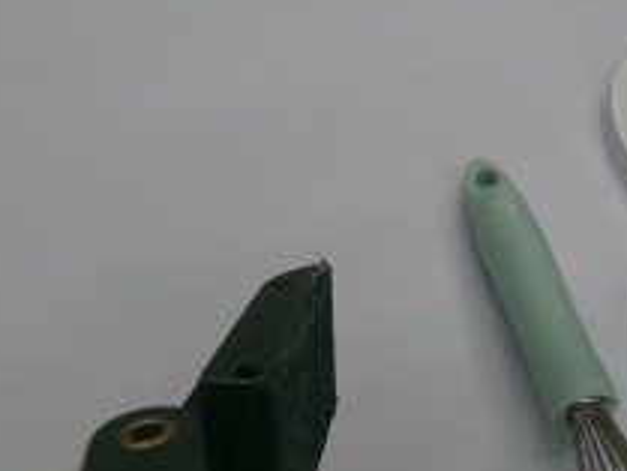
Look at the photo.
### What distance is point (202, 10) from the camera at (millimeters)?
371 mm

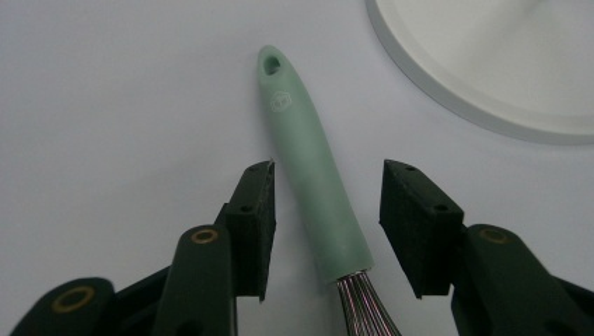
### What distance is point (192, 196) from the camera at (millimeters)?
152 mm

